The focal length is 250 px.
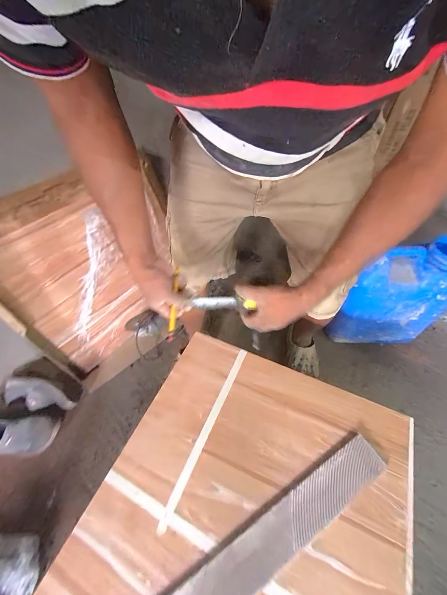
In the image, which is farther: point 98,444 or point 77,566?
point 98,444

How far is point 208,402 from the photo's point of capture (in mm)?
592

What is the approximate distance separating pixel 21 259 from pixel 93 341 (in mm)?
391

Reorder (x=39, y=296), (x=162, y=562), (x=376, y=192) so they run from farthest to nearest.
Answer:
1. (x=39, y=296)
2. (x=162, y=562)
3. (x=376, y=192)

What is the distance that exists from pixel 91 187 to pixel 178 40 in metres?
0.265

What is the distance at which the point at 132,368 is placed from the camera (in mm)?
1044

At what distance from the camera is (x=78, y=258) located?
0.890m

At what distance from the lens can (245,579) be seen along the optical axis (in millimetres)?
410

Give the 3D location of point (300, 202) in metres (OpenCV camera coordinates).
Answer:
(0.158, -0.196, 0.501)

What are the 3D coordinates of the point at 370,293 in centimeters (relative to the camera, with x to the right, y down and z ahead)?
(44.5, -1.4, 73.7)

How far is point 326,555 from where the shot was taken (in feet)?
1.370

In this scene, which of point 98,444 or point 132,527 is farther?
point 98,444

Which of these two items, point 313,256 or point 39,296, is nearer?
point 313,256

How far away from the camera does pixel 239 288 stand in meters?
0.438

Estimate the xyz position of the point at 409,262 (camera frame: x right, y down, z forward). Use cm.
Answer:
(56.8, -10.9, 73.9)

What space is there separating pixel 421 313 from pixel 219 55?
0.935m

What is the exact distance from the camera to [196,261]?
0.628 metres

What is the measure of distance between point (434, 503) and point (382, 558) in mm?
546

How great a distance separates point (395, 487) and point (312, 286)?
16.98 inches

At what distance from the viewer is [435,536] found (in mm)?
698

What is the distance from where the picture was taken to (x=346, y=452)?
0.503m

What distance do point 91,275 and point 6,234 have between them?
0.860ft

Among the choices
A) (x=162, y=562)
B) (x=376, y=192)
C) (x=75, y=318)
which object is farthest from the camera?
(x=75, y=318)
